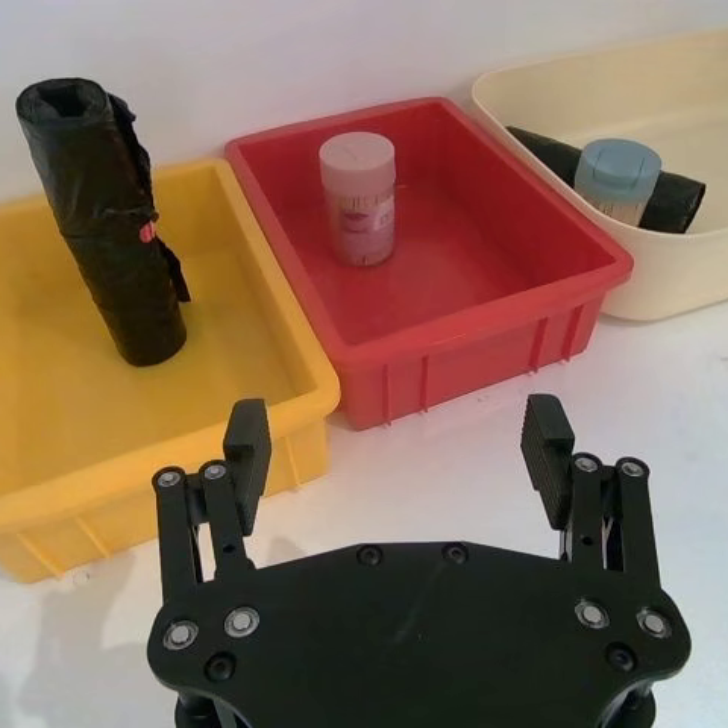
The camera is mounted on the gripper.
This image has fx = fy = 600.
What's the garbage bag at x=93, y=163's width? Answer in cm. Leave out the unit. 4.9
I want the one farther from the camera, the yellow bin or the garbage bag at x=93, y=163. yellow bin
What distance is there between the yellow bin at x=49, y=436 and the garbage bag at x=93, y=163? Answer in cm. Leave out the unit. 16.3
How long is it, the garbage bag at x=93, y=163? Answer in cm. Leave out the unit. 16.8
